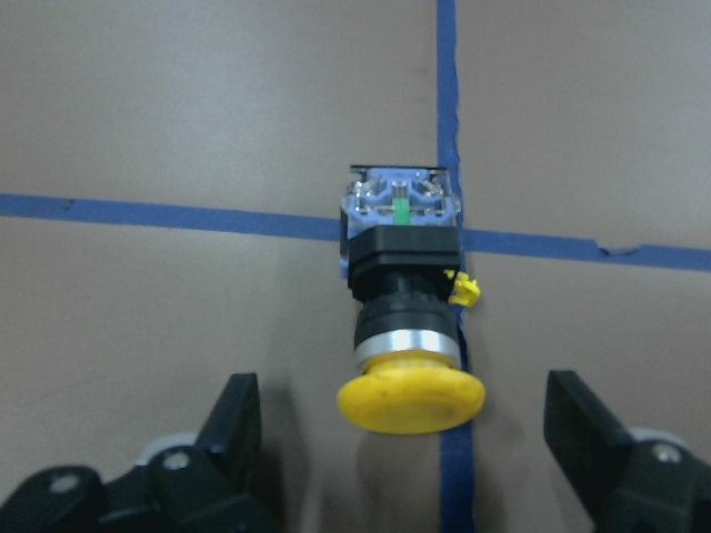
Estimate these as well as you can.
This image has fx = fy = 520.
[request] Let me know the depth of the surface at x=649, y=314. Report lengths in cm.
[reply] 17.5cm.
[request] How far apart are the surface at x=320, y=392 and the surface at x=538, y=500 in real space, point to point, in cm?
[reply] 6.8cm.
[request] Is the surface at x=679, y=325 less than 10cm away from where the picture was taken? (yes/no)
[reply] No.
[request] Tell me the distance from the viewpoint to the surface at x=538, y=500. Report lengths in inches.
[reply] 5.6in.
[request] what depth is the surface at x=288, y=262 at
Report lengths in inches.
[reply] 7.0in.
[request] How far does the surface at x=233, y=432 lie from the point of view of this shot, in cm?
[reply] 11.9cm.
